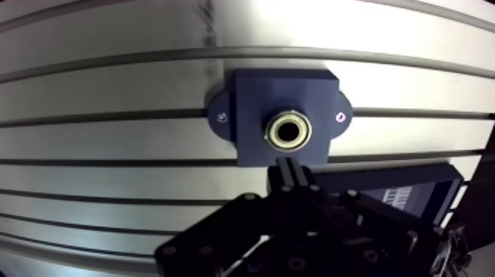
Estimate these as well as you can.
> Looking at the picture, what's the actual width of the brass-coloured bearing (centimetres)? Digits only.
3.3
> Give me the depth of the brass-coloured bearing. [centimetres] Digits only.
20.4
